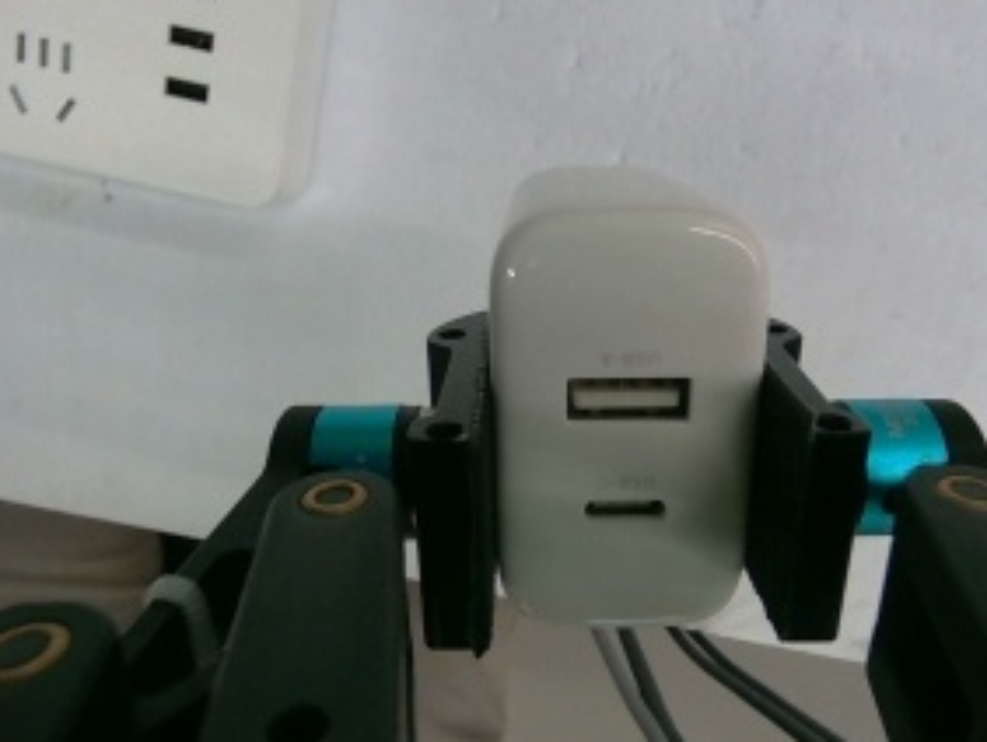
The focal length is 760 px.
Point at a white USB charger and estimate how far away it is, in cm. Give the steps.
Location: (631, 274)
Edge pixels: (495, 395), (757, 395)
Apparent size = 757 − 495 = 262 px
Actual size ≈ 3.2 cm
Distance = focal length × actual size / apparent size = 760 × 3.2 / 262 = 9.3 cm
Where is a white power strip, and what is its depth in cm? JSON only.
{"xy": [113, 68], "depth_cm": 21.4}
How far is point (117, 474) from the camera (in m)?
0.28
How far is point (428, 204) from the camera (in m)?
0.25
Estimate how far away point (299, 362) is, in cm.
26.9
